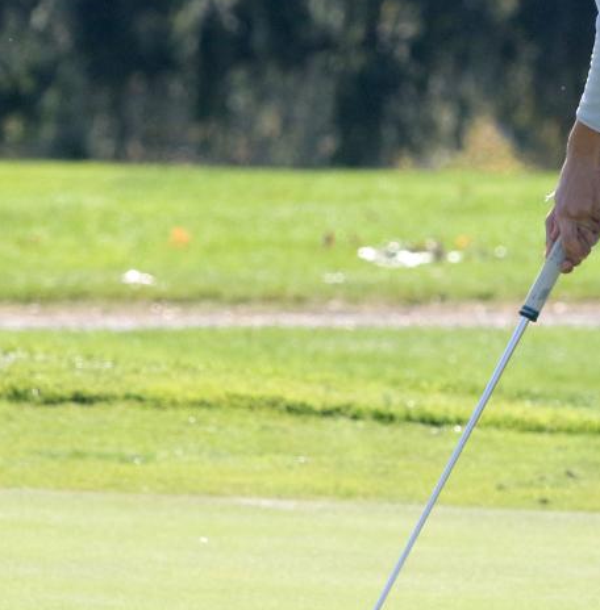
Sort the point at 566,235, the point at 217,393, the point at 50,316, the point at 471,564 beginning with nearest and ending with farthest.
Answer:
the point at 566,235
the point at 471,564
the point at 217,393
the point at 50,316

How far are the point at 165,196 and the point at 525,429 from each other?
24271mm

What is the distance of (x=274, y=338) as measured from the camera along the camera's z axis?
110 feet

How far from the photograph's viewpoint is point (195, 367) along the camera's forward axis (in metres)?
27.7

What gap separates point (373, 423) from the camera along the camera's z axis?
2384cm

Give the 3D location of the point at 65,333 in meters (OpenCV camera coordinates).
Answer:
(-1.48, 0.18, 33.74)

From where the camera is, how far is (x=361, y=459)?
2110cm

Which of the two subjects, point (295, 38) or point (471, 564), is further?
point (295, 38)

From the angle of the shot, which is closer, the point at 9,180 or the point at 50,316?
the point at 50,316

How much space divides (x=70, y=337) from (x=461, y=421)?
906 centimetres

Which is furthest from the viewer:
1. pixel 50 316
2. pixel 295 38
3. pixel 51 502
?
pixel 295 38

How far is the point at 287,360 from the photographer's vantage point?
31.7 metres

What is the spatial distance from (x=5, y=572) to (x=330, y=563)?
1339 mm

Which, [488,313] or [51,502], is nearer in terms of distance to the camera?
[51,502]

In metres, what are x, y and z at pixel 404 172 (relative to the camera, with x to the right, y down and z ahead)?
(1.08, -1.37, 55.19)

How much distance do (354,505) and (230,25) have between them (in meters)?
58.8

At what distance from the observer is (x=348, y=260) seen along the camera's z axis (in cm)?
4094

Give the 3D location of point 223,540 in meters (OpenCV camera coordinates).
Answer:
(-0.21, 0.63, 14.27)

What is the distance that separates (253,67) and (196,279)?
3817 centimetres

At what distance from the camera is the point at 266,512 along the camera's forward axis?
53.1 feet

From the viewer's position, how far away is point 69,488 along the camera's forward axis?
59.0 feet

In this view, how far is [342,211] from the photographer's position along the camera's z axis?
45.6m

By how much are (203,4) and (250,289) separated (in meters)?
37.6
